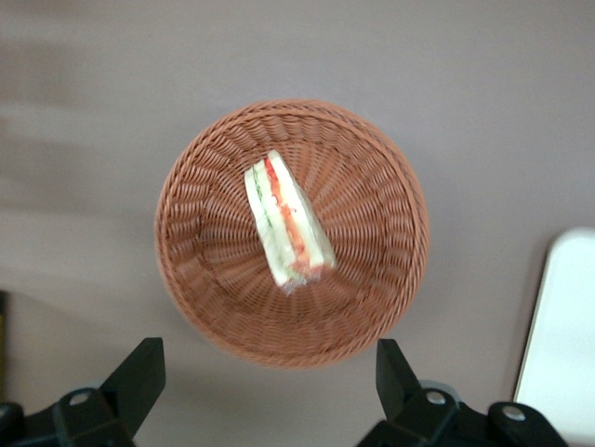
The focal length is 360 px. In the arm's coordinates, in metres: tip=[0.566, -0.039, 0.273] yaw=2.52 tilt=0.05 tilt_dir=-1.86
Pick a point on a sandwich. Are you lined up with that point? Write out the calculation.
Sandwich: pixel (298, 250)
Spot straight below the gripper: (288, 268)
Error right in the picture: about 0.010 m
Error up in the picture: about 0.014 m
Picture right, in the arm's axes = (cos(yaw), sin(yaw)) = (cos(2.52), sin(2.52)) = (-0.813, 0.582)
Picture up, in the arm's axes = (-sin(yaw), cos(yaw)) = (-0.582, -0.813)
Move = error right * picture right + error up * picture up = 0.010 * (-0.813, 0.582) + 0.014 * (-0.582, -0.813) = (-0.016, -0.006) m
New position = tip + move = (0.566, -0.039) + (-0.016, -0.006) = (0.550, -0.045) m
Length of the move = sqrt((-0.016)^2 + (-0.006)^2) = 0.017 m
Lined up (within 0.02 m)? 0.017 < 0.02, so yes
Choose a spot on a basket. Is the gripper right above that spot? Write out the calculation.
Basket: pixel (358, 181)
Spot straight below the gripper: (288, 268)
Error right in the picture: about 0.077 m
Error up in the picture: about 0.076 m
Picture right, in the arm's axes = (cos(yaw), sin(yaw)) = (cos(2.52), sin(2.52)) = (-0.813, 0.582)
Picture up, in the arm's axes = (-sin(yaw), cos(yaw)) = (-0.582, -0.813)
Move = error right * picture right + error up * picture up = 0.077 * (-0.813, 0.582) + 0.076 * (-0.582, -0.813) = (-0.107, -0.017) m
New position = tip + move = (0.566, -0.039) + (-0.107, -0.017) = (0.459, -0.056) m
Length of the move = sqrt((-0.107)^2 + (-0.017)^2) = 0.108 m
Lined up (within 0.02 m)? 0.108 >= 0.02, so no
